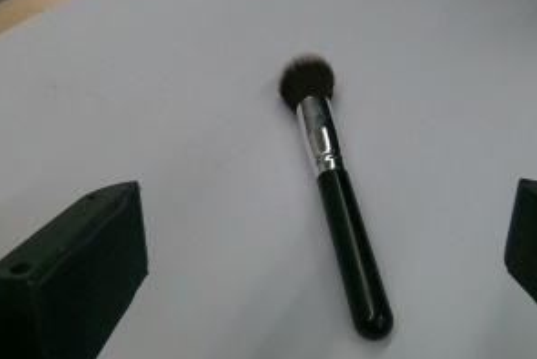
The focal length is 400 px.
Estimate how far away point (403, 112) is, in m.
0.24
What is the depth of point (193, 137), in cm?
23.9
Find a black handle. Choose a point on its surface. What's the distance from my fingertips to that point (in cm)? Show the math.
Where the fingertips would meet: pixel (316, 199), depth ~ 11.4 cm
Black handle: pixel (366, 296), depth ~ 16.3 cm
Ahead = object depth - fingertip depth = 16.3 - 11.4 = 4.9 cm
Right of the fingertips ~ 2.5 cm
Down from the fingertips ~ 4.3 cm
Straight-line distance = sqrt(ahead**2 + right**2 + down**2) = sqrt(4.9**2 + 2.5**2 + 4.3**2) = 7.0 cm
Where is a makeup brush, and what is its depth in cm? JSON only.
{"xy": [306, 79], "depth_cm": 23.2}
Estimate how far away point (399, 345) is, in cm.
16.2
